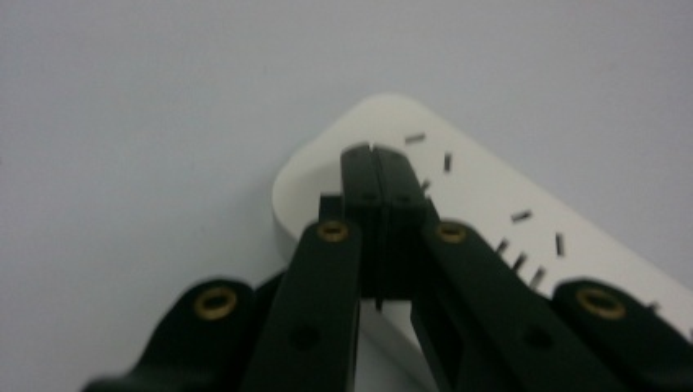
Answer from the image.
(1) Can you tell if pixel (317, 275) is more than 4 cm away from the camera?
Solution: yes
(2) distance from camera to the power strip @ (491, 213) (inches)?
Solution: 4.3 in
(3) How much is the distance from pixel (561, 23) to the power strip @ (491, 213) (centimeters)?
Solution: 17.3 cm
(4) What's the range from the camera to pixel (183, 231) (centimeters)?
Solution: 13.1 cm
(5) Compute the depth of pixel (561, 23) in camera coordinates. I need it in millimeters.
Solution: 213 mm
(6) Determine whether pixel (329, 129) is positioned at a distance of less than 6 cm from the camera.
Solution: no
